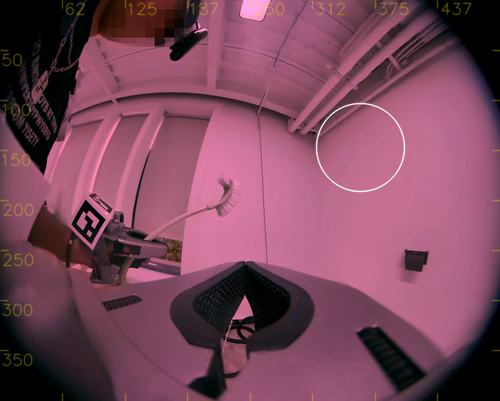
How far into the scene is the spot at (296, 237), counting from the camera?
1253 millimetres.
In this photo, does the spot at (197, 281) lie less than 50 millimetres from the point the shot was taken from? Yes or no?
No.
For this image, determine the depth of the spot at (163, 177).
1169 millimetres.
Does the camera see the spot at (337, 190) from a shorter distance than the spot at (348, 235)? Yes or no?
No.
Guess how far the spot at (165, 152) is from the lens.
1203 millimetres.
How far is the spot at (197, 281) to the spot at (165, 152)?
1639 millimetres.
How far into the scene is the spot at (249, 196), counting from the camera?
1190 millimetres.
